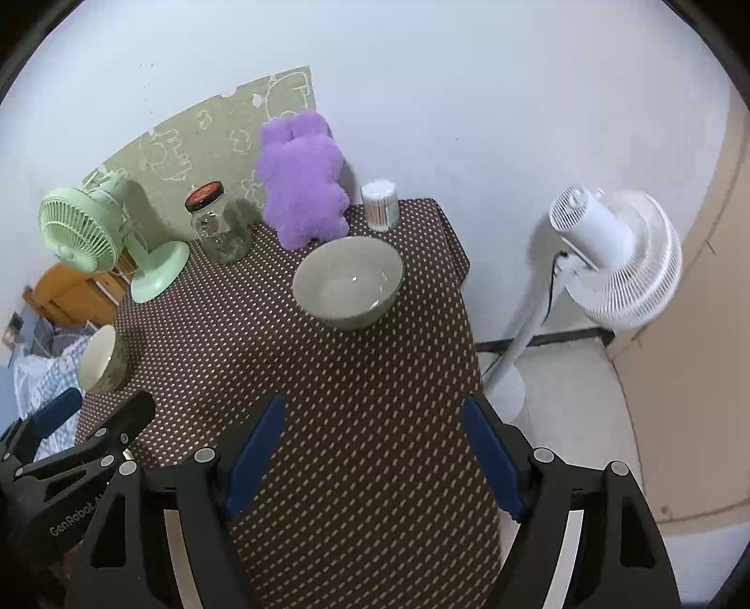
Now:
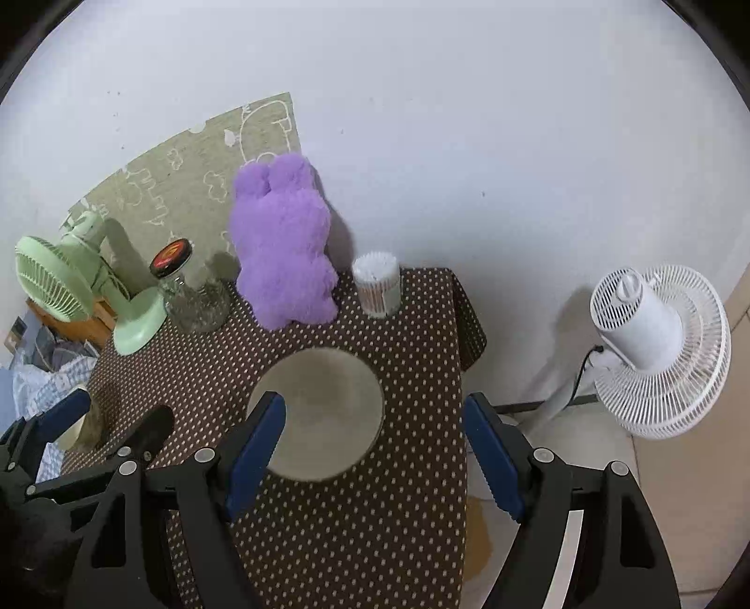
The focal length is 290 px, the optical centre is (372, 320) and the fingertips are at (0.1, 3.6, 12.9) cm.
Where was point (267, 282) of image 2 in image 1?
[293, 205]
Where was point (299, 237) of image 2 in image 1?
[320, 168]
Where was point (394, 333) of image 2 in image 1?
[397, 242]
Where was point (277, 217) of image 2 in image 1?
[301, 155]
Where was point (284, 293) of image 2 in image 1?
[307, 213]
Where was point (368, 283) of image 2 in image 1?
[374, 200]
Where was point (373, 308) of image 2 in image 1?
[378, 222]
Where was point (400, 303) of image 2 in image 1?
[399, 220]
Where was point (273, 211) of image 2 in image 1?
[297, 151]
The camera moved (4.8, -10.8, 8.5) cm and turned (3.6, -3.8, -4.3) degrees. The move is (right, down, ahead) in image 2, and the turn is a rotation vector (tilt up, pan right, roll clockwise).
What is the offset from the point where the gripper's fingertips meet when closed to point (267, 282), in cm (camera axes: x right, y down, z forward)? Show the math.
In image 1: (293, 205)
Lens distortion: too large to triangulate
Depth by eye ≈ 32.7 cm
Right of the camera ≈ -12.4 cm
Down from the camera ≈ -4.5 cm
From the fingertips = (right, down, depth) - fingertips = (-12.4, -4.5, 32.7) - (0.1, 3.6, 12.9) = (-12.5, -8.1, 19.8) cm
Would closing now pinch that exact spot? no
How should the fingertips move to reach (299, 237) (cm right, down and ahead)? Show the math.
In image 1: (320, 168)
Lens distortion: large, but it has little effect on this depth
Corrected for the turn = (320, 168) rotated by (-3.6, 3.8, 4.3) degrees = (351, 189)
Parallax in x = 351 - 299 = 52 px
Pixels from centre = 351 - 372 = -21 px
Depth = (focal length × move right - pixels from centre × move ahead) / parallax = (290 × 4.8 - (-21) × 8.5) / 52 = (1392 - (-178.5)) / 52 = 1570.5 / 52 = 30.2 cm
Right of the camera ≈ -8.0 cm
Down from the camera ≈ -9.1 cm
From the fingertips = (right, down, depth) - fingertips = (-8.0, -9.1, 30.2) - (0.1, 3.6, 12.9) = (-8.1, -12.7, 17.3) cm
Would closing now pinch that exact spot? no
